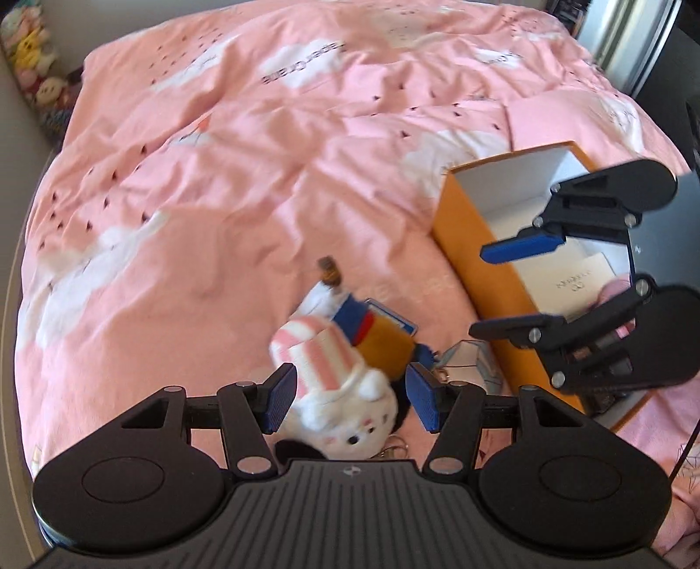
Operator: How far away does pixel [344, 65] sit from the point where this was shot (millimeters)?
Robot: 488
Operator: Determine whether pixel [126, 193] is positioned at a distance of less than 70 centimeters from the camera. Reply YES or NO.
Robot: YES.
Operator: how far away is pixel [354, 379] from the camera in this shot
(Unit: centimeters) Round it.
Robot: 21
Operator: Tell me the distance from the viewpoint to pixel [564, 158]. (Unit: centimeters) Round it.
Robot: 34
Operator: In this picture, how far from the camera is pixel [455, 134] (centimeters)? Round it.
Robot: 43
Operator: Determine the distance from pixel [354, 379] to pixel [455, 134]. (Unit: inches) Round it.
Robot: 16
